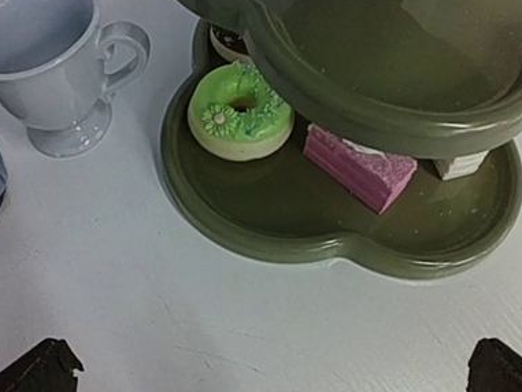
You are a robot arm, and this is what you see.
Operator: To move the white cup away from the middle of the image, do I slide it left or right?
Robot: Left.
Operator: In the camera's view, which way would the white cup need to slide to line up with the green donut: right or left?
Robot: Right.
